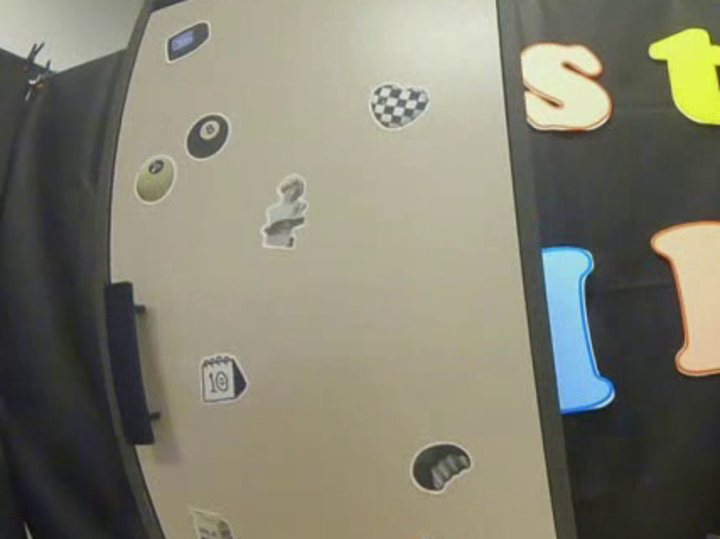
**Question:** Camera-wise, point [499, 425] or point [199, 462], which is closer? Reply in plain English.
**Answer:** The nearer one is point [499, 425].

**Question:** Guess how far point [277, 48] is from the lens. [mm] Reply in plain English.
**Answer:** Approximately 456 millimetres.

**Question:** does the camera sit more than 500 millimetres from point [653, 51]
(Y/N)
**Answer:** Y

